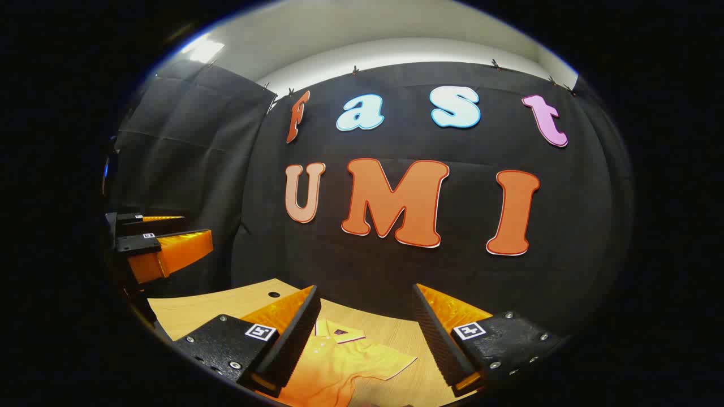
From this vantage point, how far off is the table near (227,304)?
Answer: About 42.4 cm.
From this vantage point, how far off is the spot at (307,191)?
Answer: About 75.0 cm.
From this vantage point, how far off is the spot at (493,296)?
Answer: About 43.6 cm.
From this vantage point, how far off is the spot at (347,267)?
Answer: About 66.2 cm.
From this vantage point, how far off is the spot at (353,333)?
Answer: About 43.5 cm.
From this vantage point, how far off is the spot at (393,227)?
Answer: About 58.6 cm.
